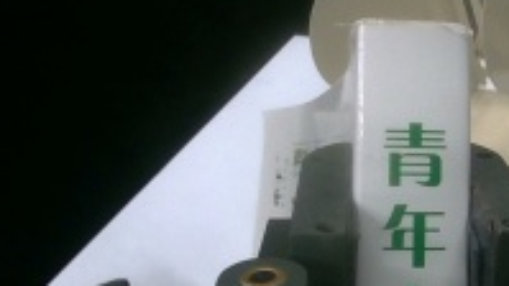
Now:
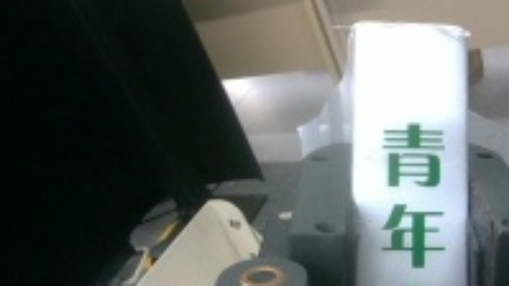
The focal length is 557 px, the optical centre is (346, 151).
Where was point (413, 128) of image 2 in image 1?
moved
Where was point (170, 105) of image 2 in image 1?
out of view
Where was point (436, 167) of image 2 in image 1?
moved
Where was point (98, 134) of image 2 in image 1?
out of view
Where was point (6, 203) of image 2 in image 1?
out of view
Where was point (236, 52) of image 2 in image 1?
out of view
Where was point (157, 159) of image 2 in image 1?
out of view
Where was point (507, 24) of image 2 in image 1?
out of view
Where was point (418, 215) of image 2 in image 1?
moved
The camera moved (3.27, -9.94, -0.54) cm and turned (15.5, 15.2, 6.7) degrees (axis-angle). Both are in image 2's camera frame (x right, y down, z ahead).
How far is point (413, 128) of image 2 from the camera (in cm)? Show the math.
Same point in image 1: it moved, so can't triangulate
Estimated depth ≈ 9.2 cm
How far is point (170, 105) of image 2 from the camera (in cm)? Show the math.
Same point in image 1: out of view, so can't triangulate
Estimated depth ≈ 156.8 cm
